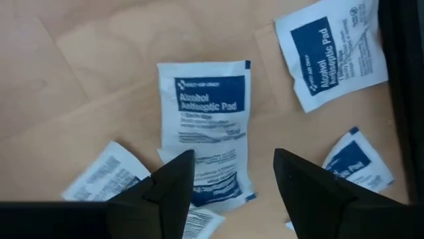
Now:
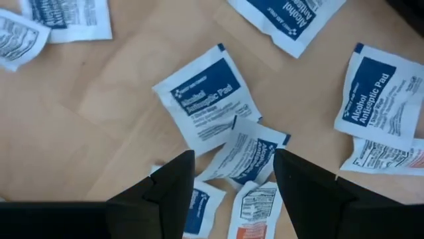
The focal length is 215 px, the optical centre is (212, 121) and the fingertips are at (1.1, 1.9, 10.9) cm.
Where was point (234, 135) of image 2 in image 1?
[213, 152]
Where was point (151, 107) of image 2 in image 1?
[145, 81]
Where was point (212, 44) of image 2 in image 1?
[240, 56]
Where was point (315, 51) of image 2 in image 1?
[322, 114]
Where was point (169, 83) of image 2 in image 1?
[178, 70]
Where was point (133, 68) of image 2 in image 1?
[148, 33]
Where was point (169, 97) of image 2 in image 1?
[170, 83]
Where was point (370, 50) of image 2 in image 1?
[360, 137]
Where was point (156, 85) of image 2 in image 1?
[163, 63]
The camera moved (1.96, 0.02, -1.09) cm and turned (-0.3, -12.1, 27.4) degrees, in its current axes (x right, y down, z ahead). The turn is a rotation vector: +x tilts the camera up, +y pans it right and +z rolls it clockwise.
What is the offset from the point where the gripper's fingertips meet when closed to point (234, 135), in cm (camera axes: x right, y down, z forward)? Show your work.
Same point in image 1: (213, 152)
Lens distortion: small
Corrected for the turn = (213, 152) rotated by (0.3, 12.1, -27.4) degrees = (272, 137)
Shift in x = 272 - 234 = 38 px
Pixels from centre = 272 - 212 = 60 px
Depth = (focal length * move right - pixels from centre * move ahead) / shift = (215 * 1.96 - 60 * (-1.09)) / 38 = (421.4 - (-65.4)) / 38 = 486.8 / 38 = 12.8 cm
Right of the camera = (x - centre x) * depth / focal length = (234 - 212) * 12.8 / 215 = 1.3 cm
Down from the camera = (y - centre y) * depth / focal length = (135 - 121) * 12.8 / 215 = 0.8 cm
From the fingertips = (right, down, depth) - fingertips = (1.3, 0.8, 12.8) - (1.1, 1.9, 10.9) = (0.2, -1.1, 1.9) cm
Is that point where the fingertips would close? no
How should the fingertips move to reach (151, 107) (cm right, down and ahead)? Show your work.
Same point in image 1: (145, 81)
Lens distortion: small
Corrected for the turn = (145, 81) rotated by (0.3, 12.1, -27.4) degrees = (180, 105)
Shift in x = 180 - 151 = 29 px
Pixels from centre = 180 - 212 = -32 px
Depth = (focal length * move right - pixels from centre * move ahead) / shift = (215 * 1.96 - (-32) * (-1.09)) / 29 = (421.4 - 34.88) / 29 = 386.52 / 29 = 13.3 cm
Right of the camera = (x - centre x) * depth / focal length = (151 - 212) * 13.3 / 215 = -3.8 cm
Down from the camera = (y - centre y) * depth / focal length = (107 - 121) * 13.3 / 215 = -0.9 cm
From the fingertips = (right, down, depth) - fingertips = (-3.8, -0.9, 13.3) - (1.1, 1.9, 10.9) = (-4.9, -2.8, 2.4) cm
Is that point where the fingertips would close? no
